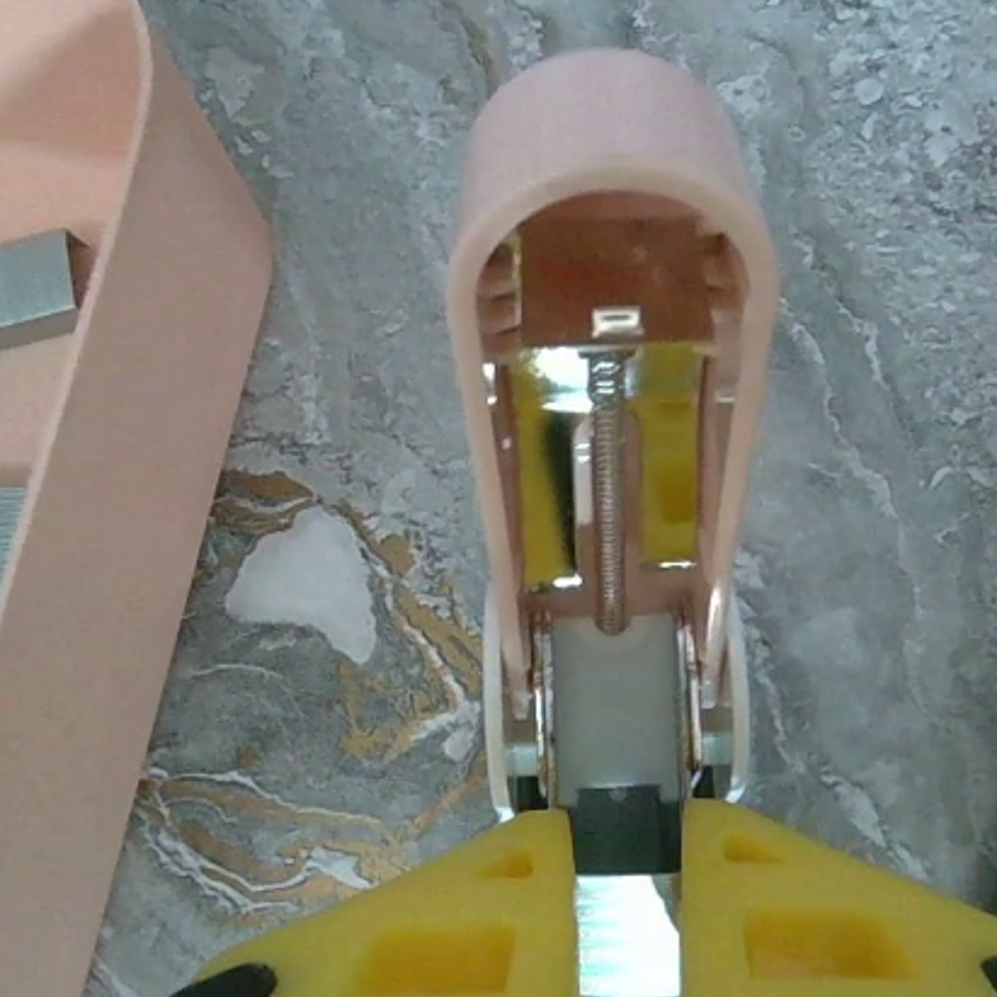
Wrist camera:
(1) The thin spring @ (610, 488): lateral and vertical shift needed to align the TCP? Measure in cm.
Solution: left: 0.2 cm / up: 3.8 cm
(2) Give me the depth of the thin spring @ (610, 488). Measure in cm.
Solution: 8.1 cm
